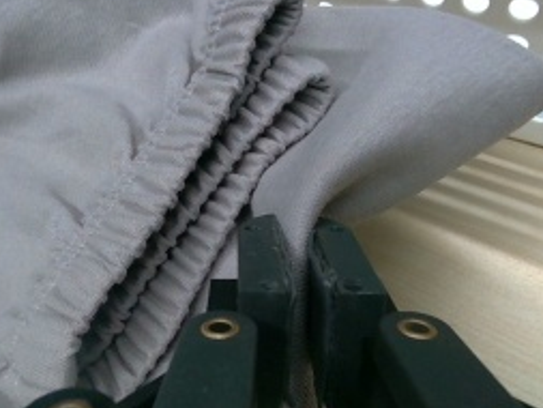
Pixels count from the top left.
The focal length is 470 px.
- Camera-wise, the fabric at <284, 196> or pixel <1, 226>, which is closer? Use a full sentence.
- Depth-wise, of the fabric at <284, 196> and pixel <1, 226>, the nearer is the fabric at <284, 196>.
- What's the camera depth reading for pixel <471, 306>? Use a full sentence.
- Pixel <471, 306> lies at roughly 0.179m from the camera.
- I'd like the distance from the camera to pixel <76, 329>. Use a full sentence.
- The camera depth at pixel <76, 329> is 0.122m.
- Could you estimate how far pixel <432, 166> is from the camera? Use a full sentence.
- The distance from the camera to pixel <432, 166> is 0.115m.
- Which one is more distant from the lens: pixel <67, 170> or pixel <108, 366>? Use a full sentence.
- In this photo, of pixel <67, 170> and pixel <108, 366>, the more distant one is pixel <67, 170>.
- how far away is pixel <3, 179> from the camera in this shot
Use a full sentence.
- The estimated depth of pixel <3, 179> from the camera is 0.177m.
